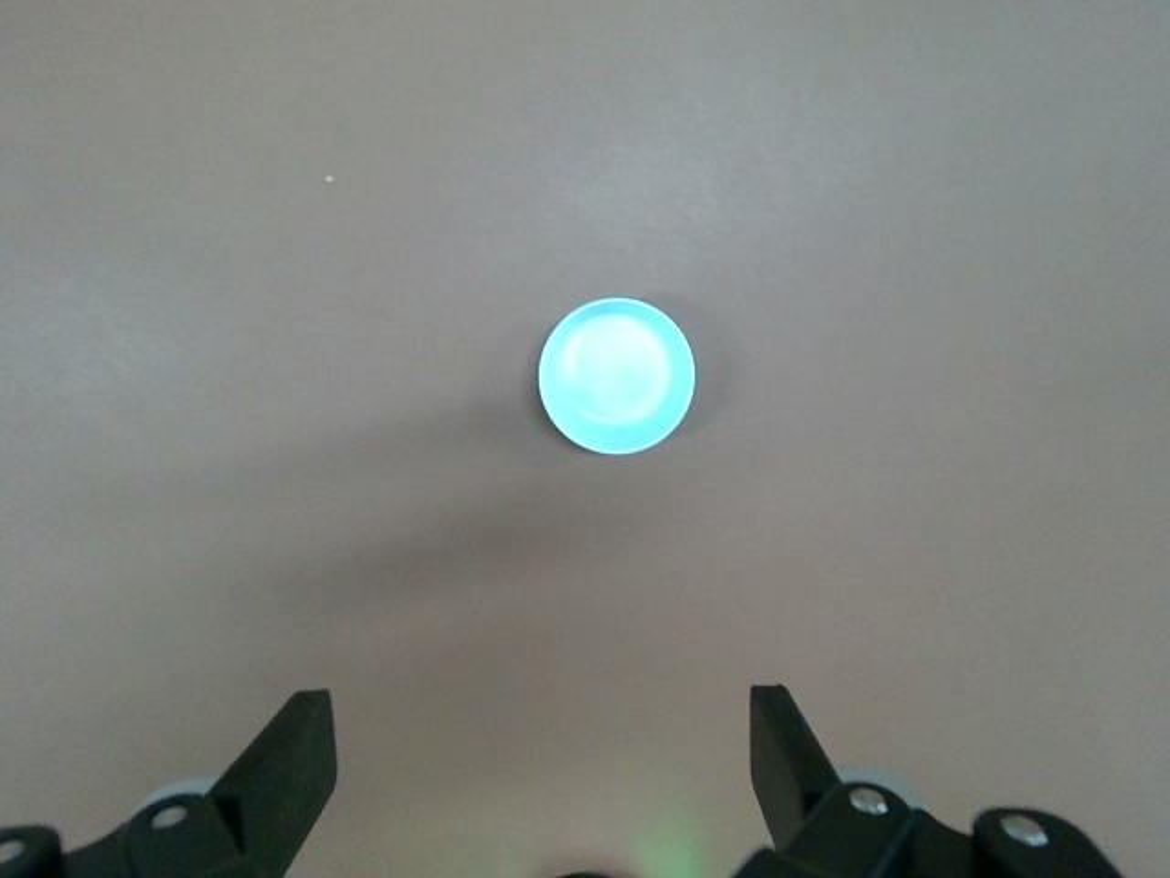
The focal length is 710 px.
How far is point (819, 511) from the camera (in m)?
0.609
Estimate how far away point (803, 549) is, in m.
0.616
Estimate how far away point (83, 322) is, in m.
0.570
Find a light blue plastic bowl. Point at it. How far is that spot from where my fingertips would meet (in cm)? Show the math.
Where the fingertips would meet: pixel (543, 699), depth ≈ 16.4 cm
Light blue plastic bowl: pixel (615, 375), depth ≈ 58.0 cm
Ahead = object depth − fingertip depth = 58.0 − 16.4 = 41.6 cm
Right of the fingertips ≈ 3.2 cm
Down from the fingertips ≈ -11.4 cm
Straight-line distance = √(ahead² + right² + down²) = √(41.6² + 3.2² + (-11.4)²) = 43.3 cm
